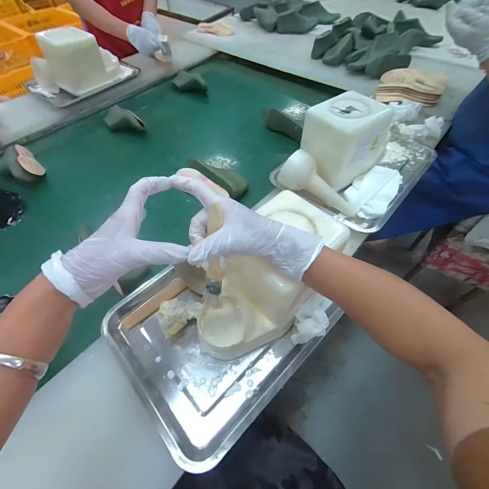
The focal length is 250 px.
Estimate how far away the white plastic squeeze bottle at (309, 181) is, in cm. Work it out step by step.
Edges: (287, 159), (353, 216)
Actual span ~ 20.6 cm
Span in pixels = sqrt((353 - 287)**2 + (216 - 159)**2) = 87 px
Depth = focal length * actual span / span in pixels = 250 * 20.6 / 87 = 59.2 cm
